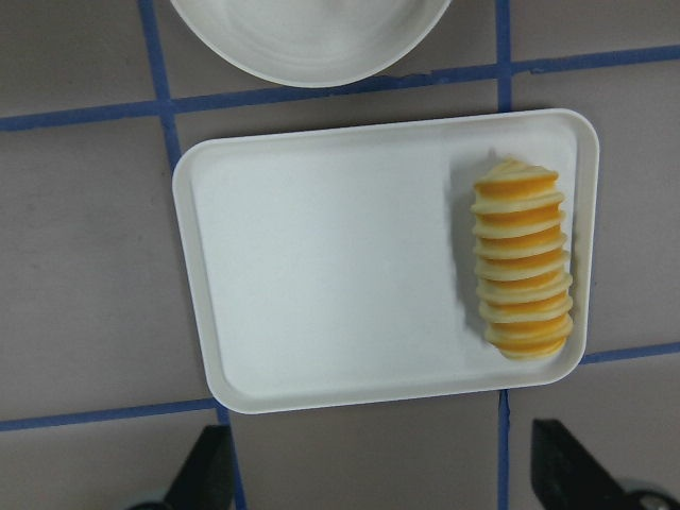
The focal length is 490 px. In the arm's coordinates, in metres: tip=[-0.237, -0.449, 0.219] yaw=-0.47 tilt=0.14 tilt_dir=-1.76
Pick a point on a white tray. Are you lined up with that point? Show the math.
White tray: pixel (326, 239)
Spot straight below the gripper: (346, 258)
Error right in the image ~ -0.016 m
Error up in the image ~ 0.016 m
Image right, in the arm's axes = (cos(yaw), sin(yaw)) = (cos(-0.47), sin(-0.47)) = (0.892, -0.453)
Image up, in the arm's axes = (-sin(yaw), cos(yaw)) = (0.453, 0.892)
Move = error right * image right + error up * image up = -0.016 * (0.892, -0.453) + 0.016 * (0.453, 0.892) = (-0.007, 0.022) m
New position = tip + move = (-0.237, -0.449) + (-0.007, 0.022) = (-0.244, -0.427) m
Length of the move = sqrt((-0.007)**2 + 0.022**2) = 0.023 m
Lined up (within 0.02 m)? 0.023 >= 0.02, so no
